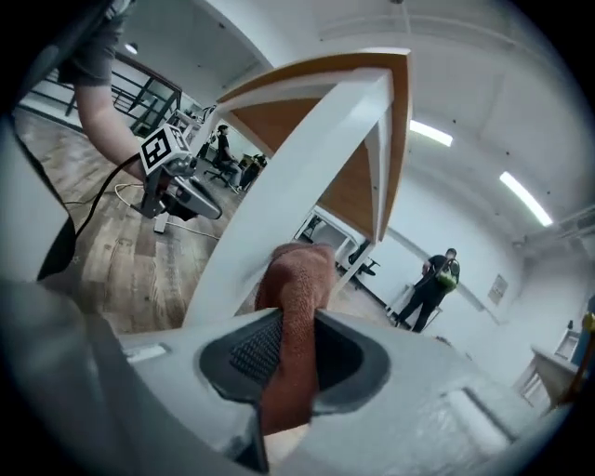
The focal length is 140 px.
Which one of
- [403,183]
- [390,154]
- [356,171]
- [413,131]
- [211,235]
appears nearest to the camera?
[390,154]

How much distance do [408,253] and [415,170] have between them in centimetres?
197.0

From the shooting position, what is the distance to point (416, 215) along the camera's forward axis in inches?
98.27

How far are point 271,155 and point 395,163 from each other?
2.525 feet

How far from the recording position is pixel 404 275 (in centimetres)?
252.1

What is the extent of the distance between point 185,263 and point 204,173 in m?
3.21

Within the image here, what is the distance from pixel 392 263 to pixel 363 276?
28.35 inches

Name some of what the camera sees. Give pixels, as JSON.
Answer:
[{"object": "cloth", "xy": [298, 288]}]

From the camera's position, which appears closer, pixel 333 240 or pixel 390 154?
pixel 390 154

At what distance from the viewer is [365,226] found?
3.136 ft

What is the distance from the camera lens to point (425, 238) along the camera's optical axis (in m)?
2.35

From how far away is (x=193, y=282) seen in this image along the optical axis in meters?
0.53

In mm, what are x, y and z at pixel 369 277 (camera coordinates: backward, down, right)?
(-2914, 837, 1576)

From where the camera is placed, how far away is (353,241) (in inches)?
104.00

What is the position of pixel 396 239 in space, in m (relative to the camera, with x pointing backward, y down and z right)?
(-2.728, -0.022, 2.132)

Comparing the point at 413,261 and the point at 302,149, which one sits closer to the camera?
the point at 302,149

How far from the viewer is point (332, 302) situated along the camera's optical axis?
131.7cm

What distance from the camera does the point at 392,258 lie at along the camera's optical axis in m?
2.72
